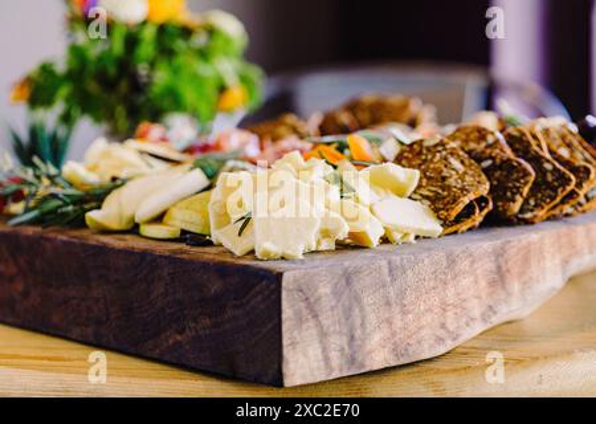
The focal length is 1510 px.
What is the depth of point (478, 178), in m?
0.823
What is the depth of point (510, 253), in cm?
81.1
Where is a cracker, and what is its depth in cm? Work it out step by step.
Location: (545, 178)
Endpoints: (522, 127), (547, 216)
Size in the image = √((547 - 522)² + (216 - 127)²) = 92 px
Physical size ≈ 5.2 cm
Depth = focal length · physical size / size in the image = 1510 · 5.2 / 92 = 85.3 cm
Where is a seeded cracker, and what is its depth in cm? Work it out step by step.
Location: (448, 183)
Endpoints: (415, 142), (480, 223)
Size in the image = √((480 - 415)² + (223 - 142)²) = 104 px
Physical size ≈ 5.6 cm
Depth = focal length · physical size / size in the image = 1510 · 5.6 / 104 = 81.3 cm
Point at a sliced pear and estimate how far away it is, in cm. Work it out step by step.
Location: (129, 200)
Endpoints: (89, 227), (182, 167)
Size in the image = √((182 - 89)² + (227 - 167)²) = 111 px
Physical size ≈ 6.0 cm
Depth = focal length · physical size / size in the image = 1510 · 6.0 / 111 = 81.6 cm
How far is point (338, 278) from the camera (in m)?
0.712
